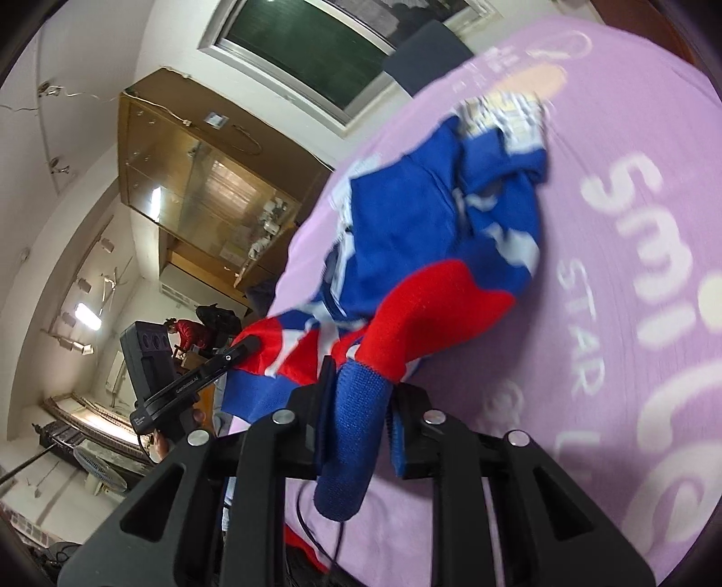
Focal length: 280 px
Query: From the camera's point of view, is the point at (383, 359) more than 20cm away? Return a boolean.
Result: false
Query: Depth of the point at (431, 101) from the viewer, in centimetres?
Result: 49.1cm
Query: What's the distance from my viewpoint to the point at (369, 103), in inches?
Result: 50.6in
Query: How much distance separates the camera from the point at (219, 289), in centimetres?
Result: 427.6cm
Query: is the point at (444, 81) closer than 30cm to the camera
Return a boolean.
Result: false
